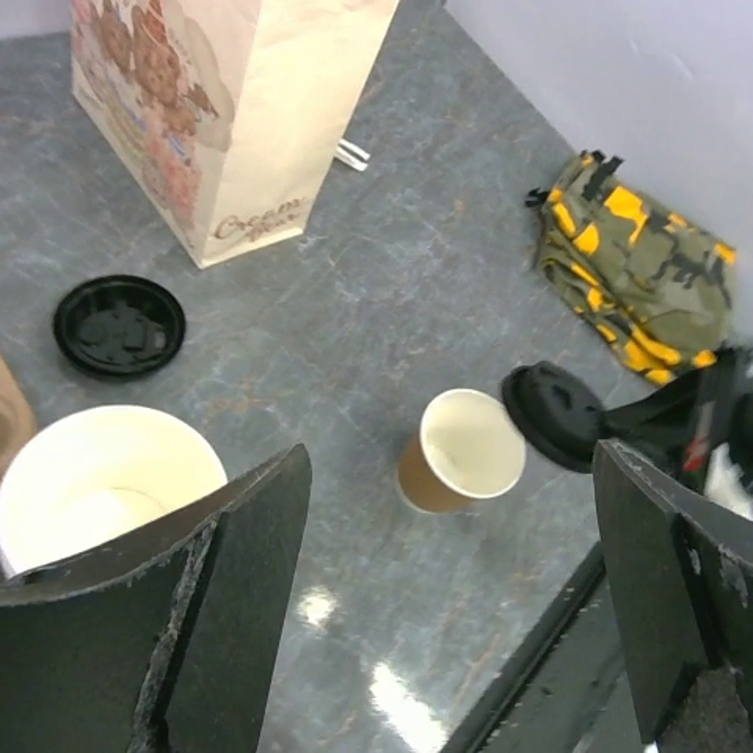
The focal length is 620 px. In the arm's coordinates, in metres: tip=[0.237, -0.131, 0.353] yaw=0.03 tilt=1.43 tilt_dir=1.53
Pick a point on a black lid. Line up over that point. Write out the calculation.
Black lid: at (118, 325)
Going straight down, the gripper lands at: (249, 639)
Error right in the image ≈ -0.136 m
Error up in the image ≈ 0.219 m
Image right, in the arm's axes = (cos(yaw), sin(yaw)) = (cos(0.03), sin(0.03)) = (1.000, 0.030)
Image up, in the arm's axes = (-sin(yaw), cos(yaw)) = (-0.030, 1.000)
Move = error right × image right + error up × image up = -0.136 × (1.000, 0.030) + 0.219 × (-0.030, 1.000) = (-0.143, 0.215) m
Target = tip + move = (0.237, -0.131) + (-0.143, 0.215) = (0.094, 0.084) m
Length of the move = √((-0.143)² + 0.215²) = 0.258 m
Lined up already (within 0.02 m)? 0.258 ≥ 0.02, so no
